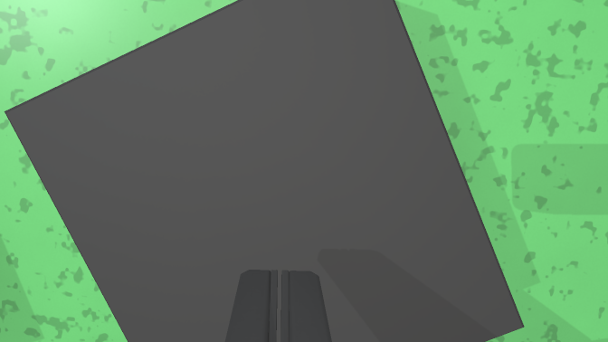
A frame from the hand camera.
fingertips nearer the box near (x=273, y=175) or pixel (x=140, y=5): box near (x=273, y=175)
